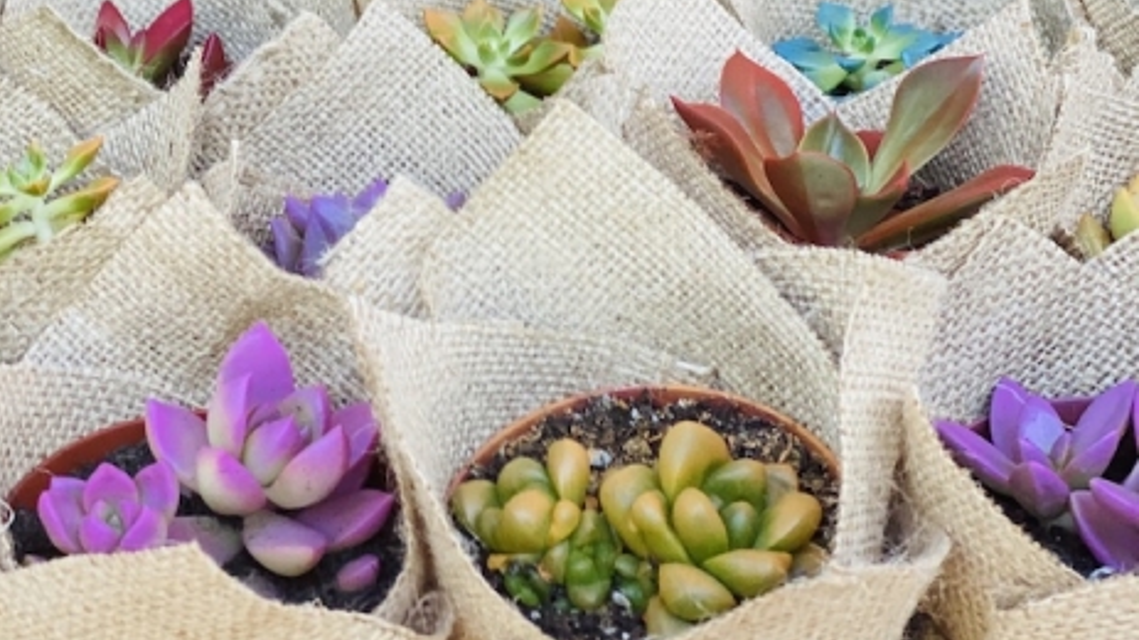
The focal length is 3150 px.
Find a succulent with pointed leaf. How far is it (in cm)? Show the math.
Position in the image: (842, 158)
Edges: (694, 136), (1029, 178)
Apparent span = sqrt((1029 - 694)^2 + (178 - 136)^2) = 338 px
Actual span: about 7.0 cm
Depth = focal length * actual span / apparent span = 3150 * 7.0 / 338 = 65.2 cm
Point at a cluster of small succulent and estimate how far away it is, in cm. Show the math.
Position in the image: (643, 530)
Edges: (456, 520), (815, 530)
Apparent span = sqrt((815 - 456)^2 + (530 - 520)^2) = 359 px
Actual span: about 6.8 cm
Depth = focal length * actual span / apparent span = 3150 * 6.8 / 359 = 59.7 cm
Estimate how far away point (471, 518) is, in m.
0.604
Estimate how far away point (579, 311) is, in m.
0.640
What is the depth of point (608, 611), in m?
0.596
